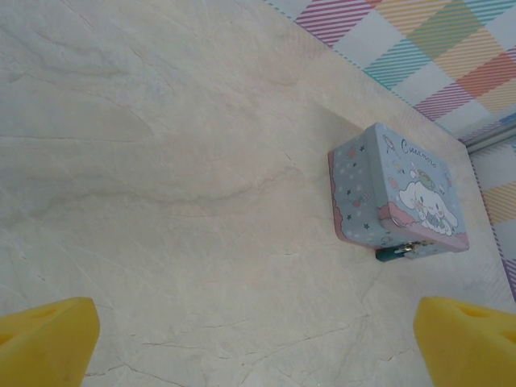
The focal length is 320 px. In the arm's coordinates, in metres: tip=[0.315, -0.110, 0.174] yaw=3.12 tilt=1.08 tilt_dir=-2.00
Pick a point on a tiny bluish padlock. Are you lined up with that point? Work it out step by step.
Tiny bluish padlock: pixel (393, 251)
Spot straight below the gripper: (111, 339)
Gap right in the picture: about 0.301 m
Gap up in the picture: about 0.105 m
Picture right, in the arm's axes = (cos(yaw), sin(yaw)) = (cos(3.12), sin(3.12)) = (-1.000, 0.022)
Picture up, in the arm's axes = (-sin(yaw), cos(yaw)) = (-0.022, -1.000)
Move = gap right * picture right + gap up * picture up = 0.301 * (-1.000, 0.022) + 0.105 * (-0.022, -1.000) = (-0.303, -0.098) m
Goal = tip + move = (0.315, -0.110) + (-0.303, -0.098) = (0.012, -0.208) m
Length of the move = sqrt((-0.303)^2 + (-0.098)^2) = 0.318 m
Lined up (within 0.02 m)? 0.318 >= 0.02, so no
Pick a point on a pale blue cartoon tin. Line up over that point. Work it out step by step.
Pale blue cartoon tin: pixel (403, 193)
Spot straight below the gripper: (111, 339)
Gap right in the picture: about 0.254 m
Gap up in the picture: about 0.148 m
Picture right, in the arm's axes = (cos(yaw), sin(yaw)) = (cos(3.12), sin(3.12)) = (-1.000, 0.022)
Picture up, in the arm's axes = (-sin(yaw), cos(yaw)) = (-0.022, -1.000)
Move = gap right * picture right + gap up * picture up = 0.254 * (-1.000, 0.022) + 0.148 * (-0.022, -1.000) = (-0.257, -0.142) m
Goal = tip + move = (0.315, -0.110) + (-0.257, -0.142) = (0.058, -0.252) m
Length of the move = sqrt((-0.257)^2 + (-0.142)^2) = 0.294 m
Lined up already (within 0.02 m)? 0.294 >= 0.02, so no
